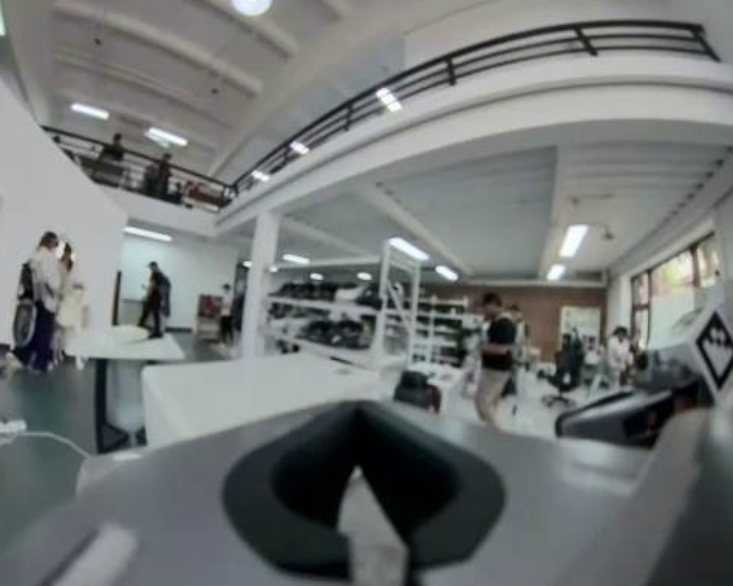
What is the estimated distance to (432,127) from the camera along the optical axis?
151.0 centimetres

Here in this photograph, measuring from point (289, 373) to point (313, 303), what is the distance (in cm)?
177.9

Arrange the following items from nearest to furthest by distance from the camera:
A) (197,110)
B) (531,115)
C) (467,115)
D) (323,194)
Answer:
(531,115) < (467,115) < (323,194) < (197,110)

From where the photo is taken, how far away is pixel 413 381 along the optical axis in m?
0.735

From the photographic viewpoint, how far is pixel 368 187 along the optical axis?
248.4 cm

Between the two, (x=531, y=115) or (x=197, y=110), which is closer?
(x=531, y=115)

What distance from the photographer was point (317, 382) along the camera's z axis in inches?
16.80

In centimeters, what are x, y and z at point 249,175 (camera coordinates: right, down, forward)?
(-253.1, -258.1, 437.2)

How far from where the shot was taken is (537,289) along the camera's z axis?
17.823 feet

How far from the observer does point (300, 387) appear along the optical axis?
1.282 ft

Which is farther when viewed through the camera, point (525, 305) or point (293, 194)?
point (525, 305)

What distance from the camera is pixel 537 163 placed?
1.756m

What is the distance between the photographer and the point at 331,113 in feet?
8.381

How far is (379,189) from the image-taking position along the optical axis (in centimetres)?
262.7

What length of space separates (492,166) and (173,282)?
6400 millimetres

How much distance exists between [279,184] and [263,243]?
2.712ft

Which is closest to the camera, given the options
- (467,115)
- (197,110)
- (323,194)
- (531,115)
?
(531,115)

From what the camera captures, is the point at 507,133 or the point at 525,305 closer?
the point at 507,133

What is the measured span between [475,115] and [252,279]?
3063mm

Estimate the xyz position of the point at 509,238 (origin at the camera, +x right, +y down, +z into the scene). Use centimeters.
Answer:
(246.3, -91.5, 361.3)

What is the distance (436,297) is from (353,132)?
568.6 centimetres

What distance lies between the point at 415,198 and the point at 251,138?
4534mm

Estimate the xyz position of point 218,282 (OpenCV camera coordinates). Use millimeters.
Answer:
(-3840, -270, 5375)
